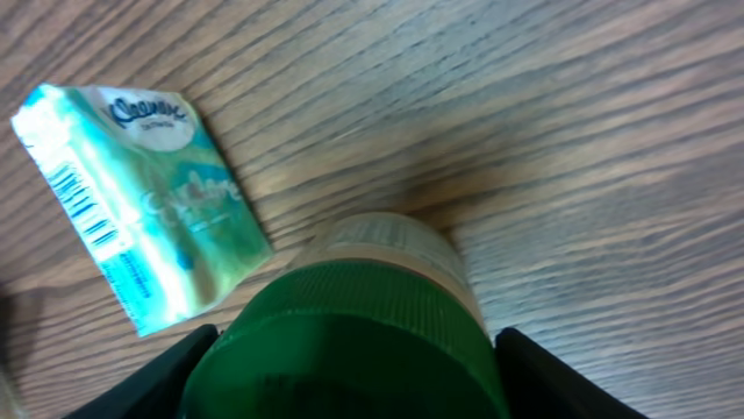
Input: Splitting the image with a vertical line between the green lid and the small teal packet seen at <117, 141>, is the small teal packet seen at <117, 141> in the left or right part?
Output: left
Input: Moving straight from the camera at a steady speed, which of the green lid or the small teal packet seen at <117, 141> would be reached sooner?
Output: the green lid
Input: From the camera's view, does putting your hand on the right side of the small teal packet seen at <117, 141> and pushing move the small teal packet seen at <117, 141> toward the green lid?
Output: no
Input: In a re-render with exponential distance fog, which would show stronger contrast, the small teal packet seen at <117, 141> or the green lid?
Output: the green lid
